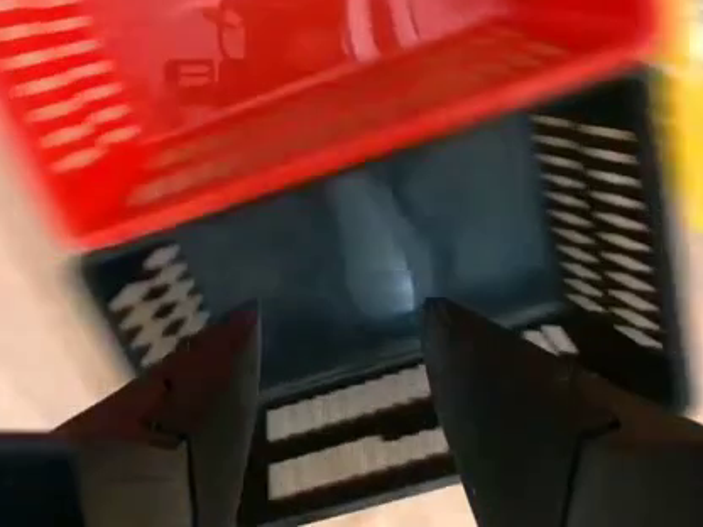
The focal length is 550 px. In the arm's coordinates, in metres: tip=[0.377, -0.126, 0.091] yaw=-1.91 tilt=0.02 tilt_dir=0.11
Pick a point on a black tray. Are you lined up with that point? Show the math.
Black tray: pixel (386, 308)
Going straight down, the gripper lands at: (318, 194)
Error right in the picture: about 0.027 m
Error up in the picture: about -0.046 m
Picture right, in the arm's axes = (cos(yaw), sin(yaw)) = (cos(-1.91), sin(-1.91)) = (-0.333, -0.943)
Picture up, in the arm's axes = (-sin(yaw), cos(yaw)) = (0.943, -0.333)
Move = error right * picture right + error up * picture up = 0.027 * (-0.333, -0.943) + (-0.046) * (0.943, -0.333) = (-0.052, -0.010) m
Target = tip + move = (0.377, -0.126) + (-0.052, -0.010) = (0.325, -0.136) m
Distance to move = sqrt((-0.052)^2 + (-0.010)^2) = 0.053 m
Lined up (within 0.02 m)? 0.053 >= 0.02, so no
